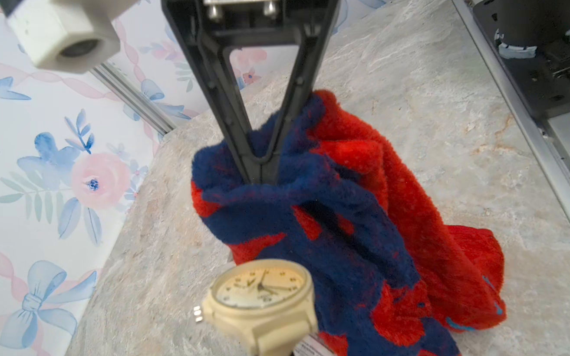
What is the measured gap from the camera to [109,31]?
0.135 metres

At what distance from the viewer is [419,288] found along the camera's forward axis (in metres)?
0.159

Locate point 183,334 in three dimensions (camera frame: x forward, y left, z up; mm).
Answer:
(357, 129, -187)

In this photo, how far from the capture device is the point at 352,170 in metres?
0.127

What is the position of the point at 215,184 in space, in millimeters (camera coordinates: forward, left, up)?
(132, 32, -3)

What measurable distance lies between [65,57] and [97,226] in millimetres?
598

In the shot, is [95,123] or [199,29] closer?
[199,29]

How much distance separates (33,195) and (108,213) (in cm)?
14.1

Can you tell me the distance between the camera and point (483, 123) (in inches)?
11.59

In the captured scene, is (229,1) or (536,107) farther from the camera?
(536,107)

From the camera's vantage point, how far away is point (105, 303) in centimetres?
49.6

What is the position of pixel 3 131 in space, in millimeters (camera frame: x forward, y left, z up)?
(531, 528, 81)

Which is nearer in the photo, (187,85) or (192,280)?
(192,280)

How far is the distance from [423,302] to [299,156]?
0.367 feet

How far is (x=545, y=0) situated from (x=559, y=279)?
0.712ft

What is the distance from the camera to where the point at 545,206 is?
0.747 ft

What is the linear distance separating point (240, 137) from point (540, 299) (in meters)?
0.224

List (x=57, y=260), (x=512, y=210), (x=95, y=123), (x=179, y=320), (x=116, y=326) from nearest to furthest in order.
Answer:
1. (x=512, y=210)
2. (x=179, y=320)
3. (x=116, y=326)
4. (x=57, y=260)
5. (x=95, y=123)

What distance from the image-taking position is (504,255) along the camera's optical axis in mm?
223

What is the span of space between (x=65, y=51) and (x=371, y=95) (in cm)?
35.8

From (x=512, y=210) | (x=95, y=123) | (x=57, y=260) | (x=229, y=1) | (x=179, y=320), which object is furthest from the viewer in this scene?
(x=95, y=123)

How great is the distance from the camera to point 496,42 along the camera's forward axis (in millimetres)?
327

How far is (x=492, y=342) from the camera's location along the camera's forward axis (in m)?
0.198
